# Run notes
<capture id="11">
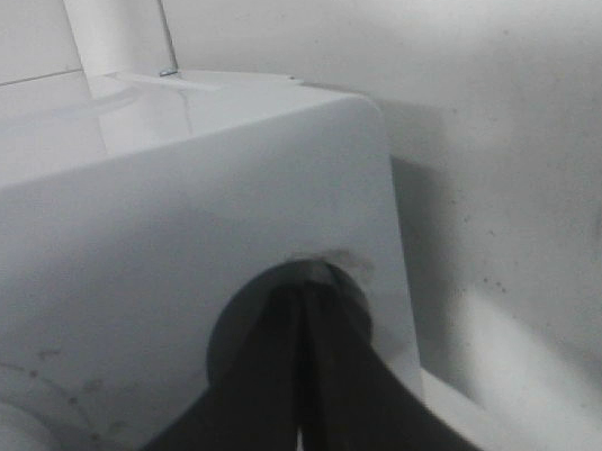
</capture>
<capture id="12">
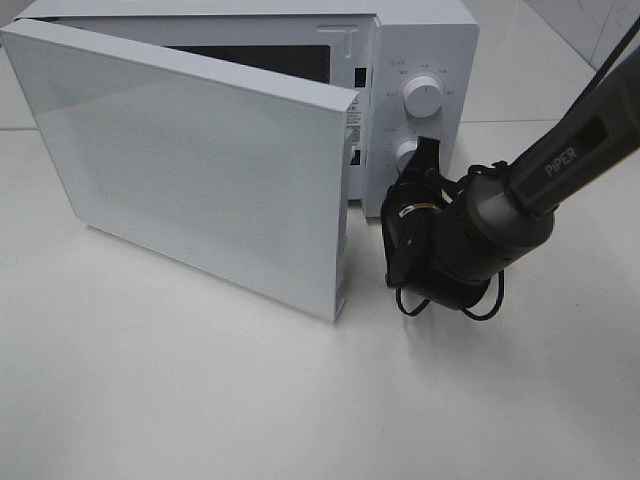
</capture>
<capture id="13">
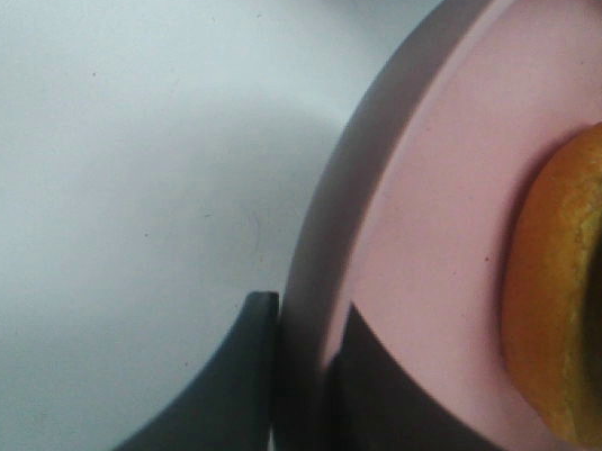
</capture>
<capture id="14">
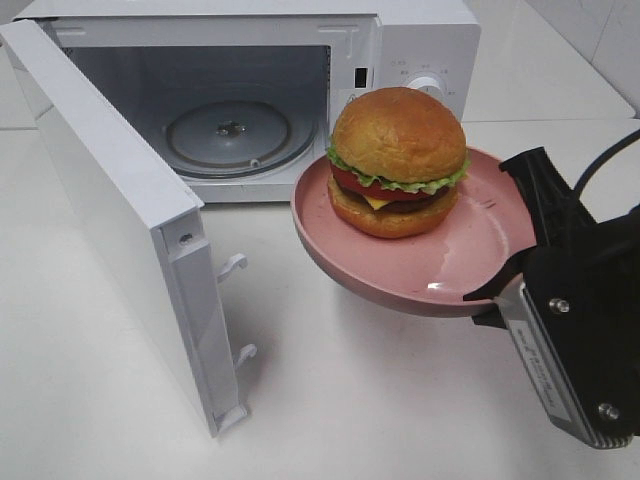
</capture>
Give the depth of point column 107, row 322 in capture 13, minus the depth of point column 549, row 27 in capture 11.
16.8 cm.
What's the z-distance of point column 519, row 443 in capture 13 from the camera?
17.5 cm.
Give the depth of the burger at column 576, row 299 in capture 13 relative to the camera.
15.2 cm.
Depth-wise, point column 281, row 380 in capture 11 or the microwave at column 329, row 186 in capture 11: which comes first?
Point column 281, row 380 in capture 11.
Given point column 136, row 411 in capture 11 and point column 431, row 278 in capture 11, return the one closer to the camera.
Point column 136, row 411 in capture 11.
